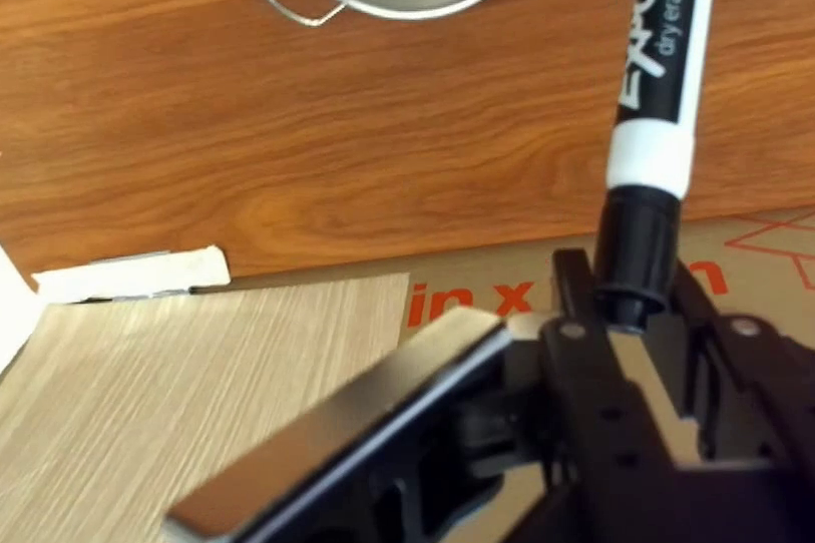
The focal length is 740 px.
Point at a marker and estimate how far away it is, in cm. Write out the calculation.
Pixel: (666, 23)
Endpoints: (621, 84), (699, 95)
Size in pixels = √((699 - 621)² + (95 - 84)²) = 79 px
True size ≈ 1.7 cm
Depth = focal length × true size / size in pixels = 740 × 1.7 / 79 = 15.9 cm
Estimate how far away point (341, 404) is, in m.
0.107
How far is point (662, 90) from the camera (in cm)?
15.7
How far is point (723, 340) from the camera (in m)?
0.121
